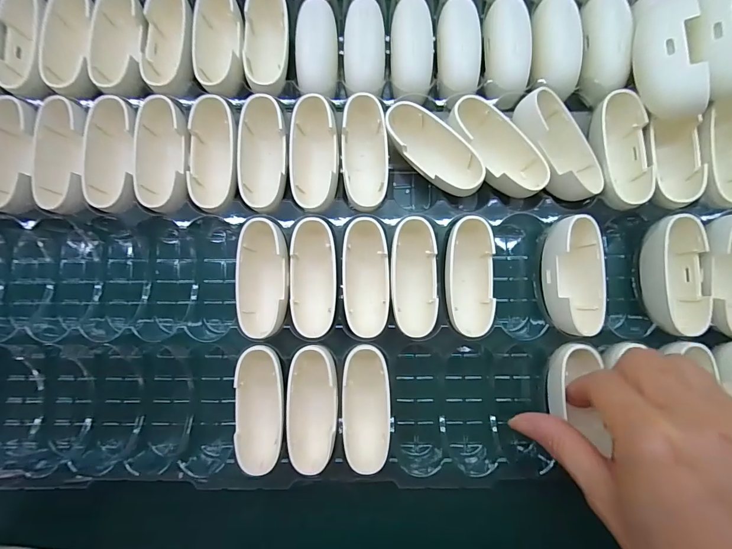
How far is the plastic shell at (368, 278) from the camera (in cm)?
22.9
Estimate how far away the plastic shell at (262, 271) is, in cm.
22.9
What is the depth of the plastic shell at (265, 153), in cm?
23.3
